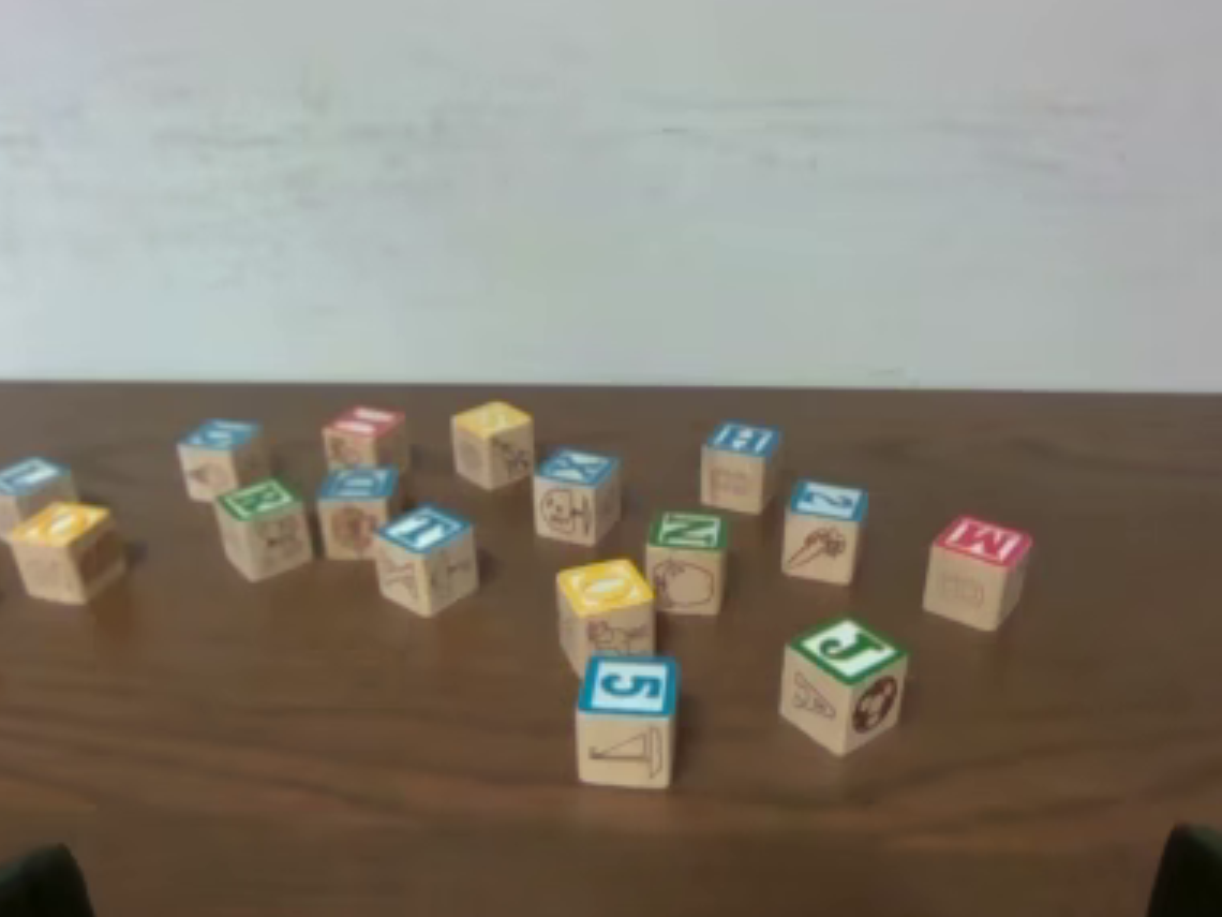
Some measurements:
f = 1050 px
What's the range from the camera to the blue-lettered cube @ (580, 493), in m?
Around 0.454 m
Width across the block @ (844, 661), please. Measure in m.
Around 0.047 m
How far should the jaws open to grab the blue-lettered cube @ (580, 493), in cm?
Around 3.7 cm
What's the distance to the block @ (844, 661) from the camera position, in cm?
Around 34.4 cm
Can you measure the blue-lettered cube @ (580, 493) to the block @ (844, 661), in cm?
Around 15.4 cm
